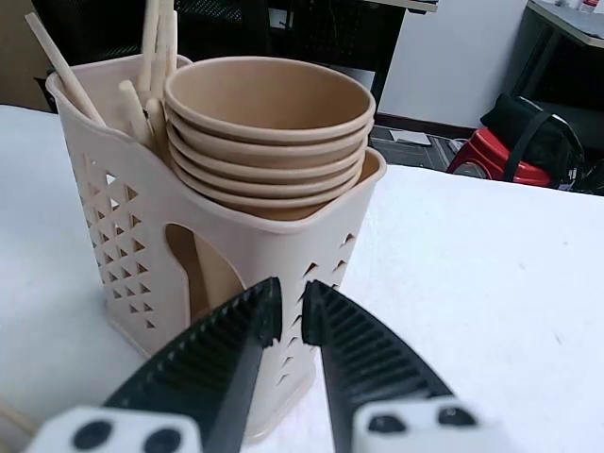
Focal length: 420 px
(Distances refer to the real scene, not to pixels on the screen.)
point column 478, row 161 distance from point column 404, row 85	0.793 m
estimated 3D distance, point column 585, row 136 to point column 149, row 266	2.122 m
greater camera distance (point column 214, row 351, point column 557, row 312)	point column 557, row 312
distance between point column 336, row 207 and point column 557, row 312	0.286 m
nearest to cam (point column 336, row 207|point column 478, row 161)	point column 336, row 207
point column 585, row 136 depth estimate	1.854 m
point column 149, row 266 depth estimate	0.201 m
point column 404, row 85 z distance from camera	1.912 m
